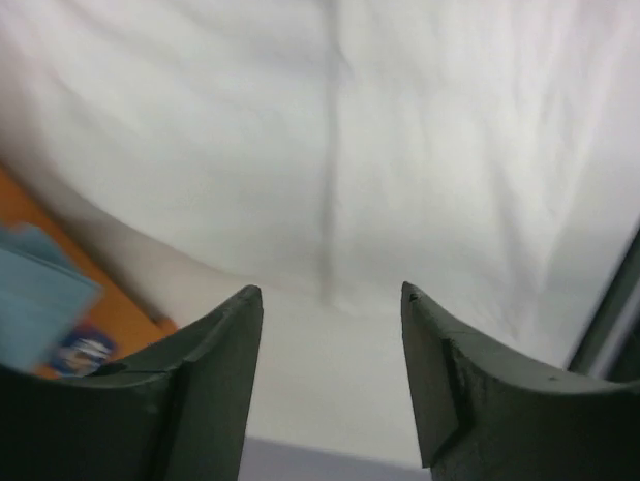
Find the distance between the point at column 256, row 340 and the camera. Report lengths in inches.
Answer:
5.5 in
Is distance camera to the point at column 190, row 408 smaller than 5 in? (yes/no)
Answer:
Yes
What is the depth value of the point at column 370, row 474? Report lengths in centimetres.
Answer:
43.5 cm
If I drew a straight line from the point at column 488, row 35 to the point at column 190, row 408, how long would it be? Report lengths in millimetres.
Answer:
217 mm
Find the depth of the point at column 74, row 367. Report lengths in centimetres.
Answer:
25.8 cm
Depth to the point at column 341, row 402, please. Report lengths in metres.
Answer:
0.377 m
